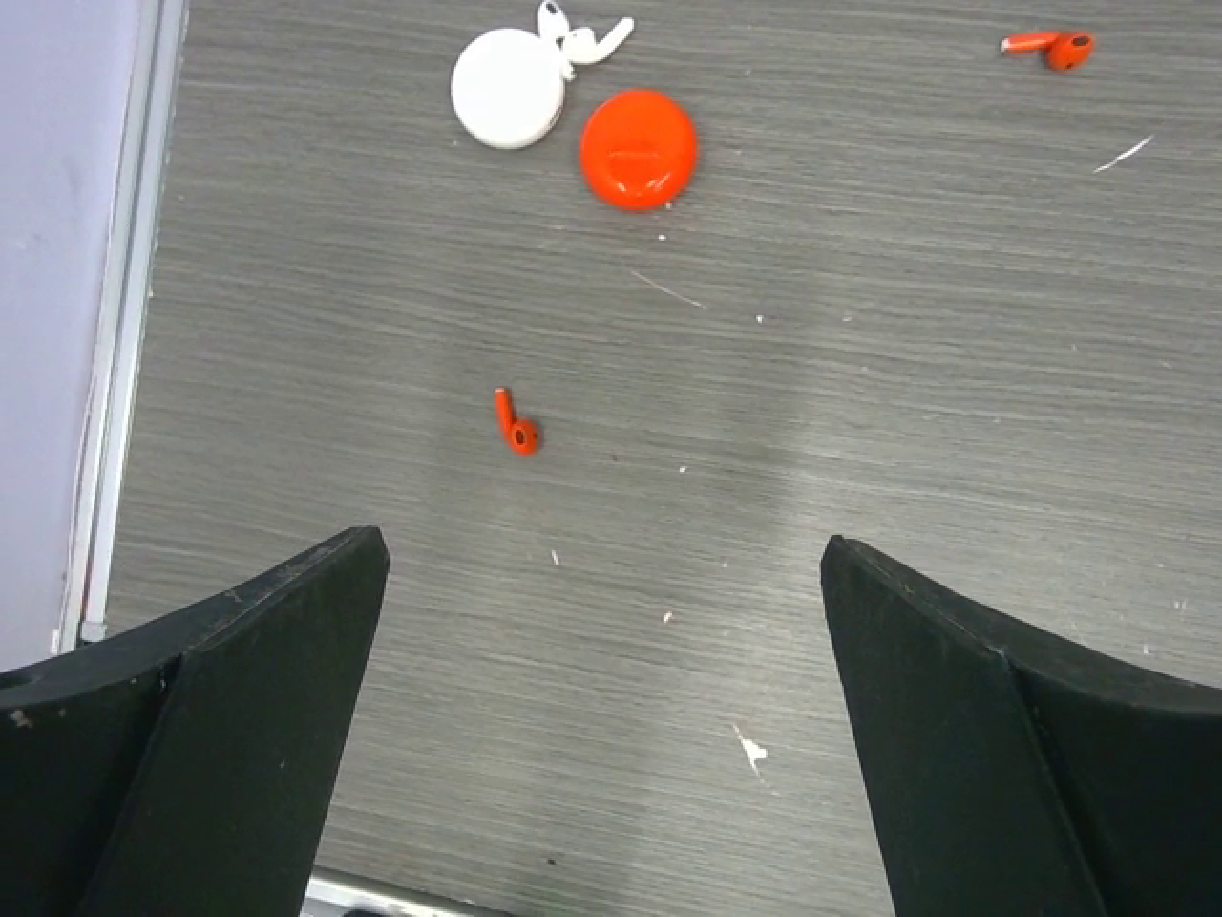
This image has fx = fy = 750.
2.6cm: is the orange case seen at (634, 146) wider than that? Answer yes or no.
Yes

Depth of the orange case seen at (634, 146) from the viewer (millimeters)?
306mm

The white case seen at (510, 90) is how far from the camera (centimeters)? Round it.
31cm

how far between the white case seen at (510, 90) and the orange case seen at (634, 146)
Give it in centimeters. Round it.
6cm

